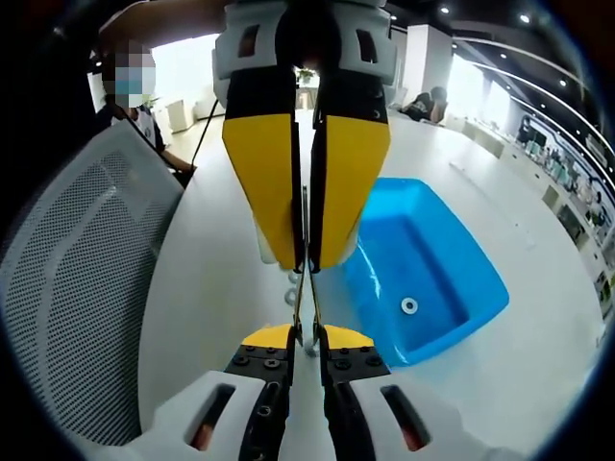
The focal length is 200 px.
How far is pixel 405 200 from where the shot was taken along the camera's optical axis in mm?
216

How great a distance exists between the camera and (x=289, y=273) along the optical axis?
0.577 feet

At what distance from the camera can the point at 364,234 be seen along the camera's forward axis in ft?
0.685

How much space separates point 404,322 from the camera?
141 mm

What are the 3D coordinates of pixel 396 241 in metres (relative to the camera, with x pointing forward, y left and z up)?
(0.204, -0.093, -0.007)

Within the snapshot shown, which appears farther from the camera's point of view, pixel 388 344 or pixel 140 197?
pixel 140 197

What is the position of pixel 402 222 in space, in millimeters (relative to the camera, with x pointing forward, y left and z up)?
(224, -110, 15)

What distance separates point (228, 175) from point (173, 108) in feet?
12.715

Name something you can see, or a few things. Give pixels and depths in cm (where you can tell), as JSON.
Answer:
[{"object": "container", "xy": [410, 305], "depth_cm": 15.1}, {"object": "tweezers", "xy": [306, 274]}]

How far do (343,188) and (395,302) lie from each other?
13.6 centimetres

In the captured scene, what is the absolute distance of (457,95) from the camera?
2312 mm

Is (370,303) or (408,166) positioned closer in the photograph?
(370,303)

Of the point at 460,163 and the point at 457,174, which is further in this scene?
the point at 460,163

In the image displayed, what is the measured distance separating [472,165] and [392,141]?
0.268 metres

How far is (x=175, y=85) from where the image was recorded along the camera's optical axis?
2.495 meters

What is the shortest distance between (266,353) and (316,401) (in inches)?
2.79

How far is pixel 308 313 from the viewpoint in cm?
14.9

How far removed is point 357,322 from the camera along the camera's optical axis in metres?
0.145
